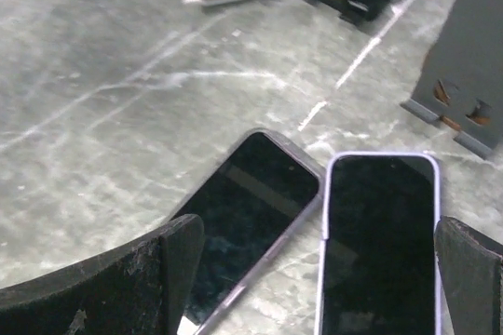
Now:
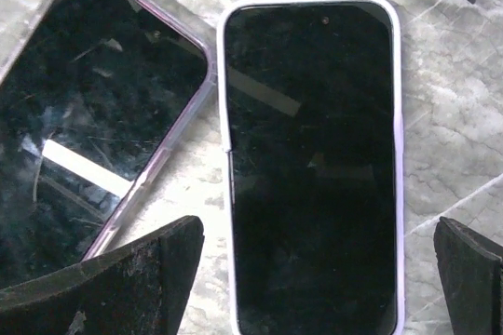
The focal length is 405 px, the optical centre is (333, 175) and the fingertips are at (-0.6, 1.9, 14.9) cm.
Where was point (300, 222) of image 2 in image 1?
[367, 293]
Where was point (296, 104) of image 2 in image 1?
[371, 214]
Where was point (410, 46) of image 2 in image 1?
[447, 184]
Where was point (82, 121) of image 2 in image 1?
[237, 215]
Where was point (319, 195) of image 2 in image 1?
[382, 276]
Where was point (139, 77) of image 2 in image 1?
[277, 191]
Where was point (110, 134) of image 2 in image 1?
[253, 224]
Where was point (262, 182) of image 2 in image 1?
[344, 263]
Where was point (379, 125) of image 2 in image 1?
[425, 230]
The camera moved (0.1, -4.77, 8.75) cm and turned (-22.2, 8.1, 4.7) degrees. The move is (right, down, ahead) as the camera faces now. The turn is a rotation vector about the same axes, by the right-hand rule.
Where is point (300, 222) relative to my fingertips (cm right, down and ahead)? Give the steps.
In image 1: (367, 293)
Lens distortion: small
Corrected for the turn = (367, 293) rotated by (22.2, -8.1, -4.7) degrees = (312, 132)
Parallax in y = 132 − 222 = -90 px
Pixels from centre = 132 − 175 = -43 px
Depth = (focal length × move down − pixels from centre × move ahead) ÷ parallax = (405 × (-4.77) − (-43) × 8.75) ÷ (-90) = (-1931.85 − (-376.25)) ÷ (-90) = -1555.6 ÷ (-90) = 17.3 cm
Right of the camera = (x − centre x) × depth ÷ focal length = (300 − 333) × 17.3 ÷ 405 = -1.4 cm
Down from the camera = (y − centre y) × depth ÷ focal length = (222 − 175) × 17.3 ÷ 405 = 2.0 cm
Offset = (right, down, depth) − fingertips = (-1.4, 2.0, 17.3) − (-0.6, 1.9, 14.9) = (-0.8, 0.1, 2.4) cm
Between the fingers? no
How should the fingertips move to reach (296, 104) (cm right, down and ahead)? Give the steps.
In image 1: (371, 214)
Lens distortion: small
Corrected for the turn = (371, 214) rotated by (22.2, -8.1, -4.7) degrees = (310, 53)
Parallax in y = 53 − 104 = -51 px
Pixels from centre = 53 − 175 = -122 px
Depth = (focal length × move down − pixels from centre × move ahead) ÷ parallax = (405 × (-4.77) − (-122) × 8.75) ÷ (-51) = (-1931.85 − (-1067.5)) ÷ (-51) = -864.35 ÷ (-51) = 16.9 cm
Right of the camera = (x − centre x) × depth ÷ focal length = (296 − 333) × 16.9 ÷ 405 = -1.5 cm
Down from the camera = (y − centre y) × depth ÷ focal length = (104 − 175) × 16.9 ÷ 405 = -3.0 cm
Offset = (right, down, depth) − fingertips = (-1.5, -3.0, 16.9) − (-0.6, 1.9, 14.9) = (-0.9, -4.9, 2.0) cm
Between the fingers? no
